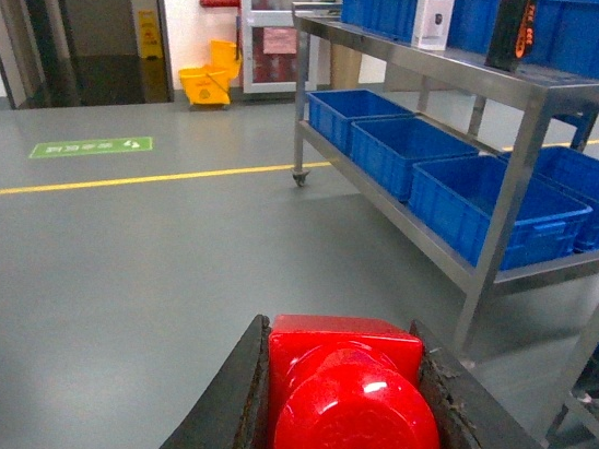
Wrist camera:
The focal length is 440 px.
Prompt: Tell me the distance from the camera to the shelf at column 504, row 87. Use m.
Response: It's about 1.00 m away.

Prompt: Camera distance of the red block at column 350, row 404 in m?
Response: The red block at column 350, row 404 sits about 0.07 m away.

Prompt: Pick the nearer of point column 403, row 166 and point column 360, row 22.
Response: I'd say point column 403, row 166.

